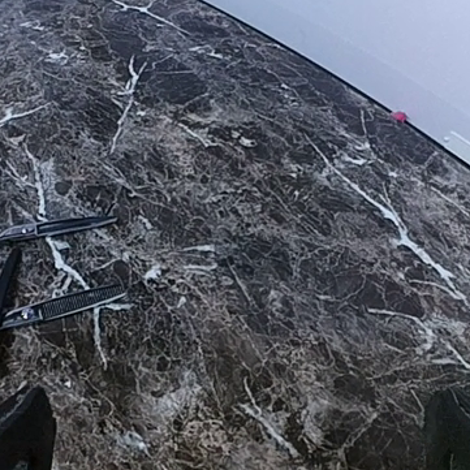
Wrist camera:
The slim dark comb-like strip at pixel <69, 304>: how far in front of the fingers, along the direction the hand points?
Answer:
16.2 centimeters
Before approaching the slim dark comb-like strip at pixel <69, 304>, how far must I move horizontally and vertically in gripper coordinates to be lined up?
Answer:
left 11.6 centimeters, then down 10.4 centimeters
